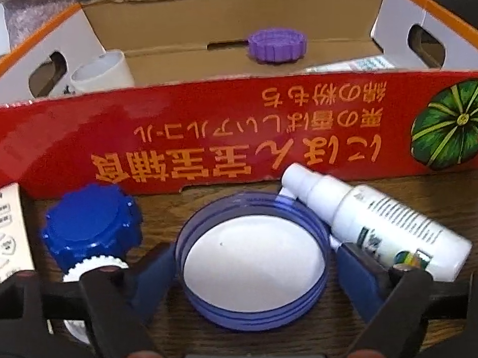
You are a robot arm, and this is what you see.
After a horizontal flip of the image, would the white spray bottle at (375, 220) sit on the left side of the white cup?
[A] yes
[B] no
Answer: A
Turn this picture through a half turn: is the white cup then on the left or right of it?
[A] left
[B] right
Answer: B
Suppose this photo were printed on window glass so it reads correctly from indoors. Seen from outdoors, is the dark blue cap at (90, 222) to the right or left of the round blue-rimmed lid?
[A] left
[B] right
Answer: B
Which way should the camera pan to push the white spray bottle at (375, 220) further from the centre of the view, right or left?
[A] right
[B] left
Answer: B
